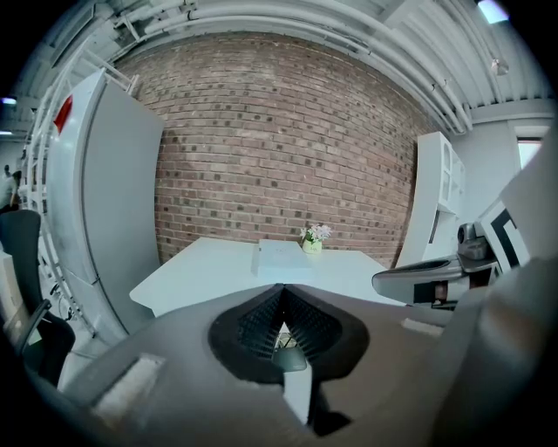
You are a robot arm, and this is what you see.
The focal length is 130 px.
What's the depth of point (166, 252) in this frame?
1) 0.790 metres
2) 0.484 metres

1)

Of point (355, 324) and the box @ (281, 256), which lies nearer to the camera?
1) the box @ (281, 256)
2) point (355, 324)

2)

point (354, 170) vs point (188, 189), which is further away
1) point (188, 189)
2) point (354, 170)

2)

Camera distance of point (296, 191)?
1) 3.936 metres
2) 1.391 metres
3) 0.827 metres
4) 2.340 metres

3)

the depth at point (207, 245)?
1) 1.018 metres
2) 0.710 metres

2)

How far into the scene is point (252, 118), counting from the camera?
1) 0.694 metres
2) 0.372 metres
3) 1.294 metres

1)

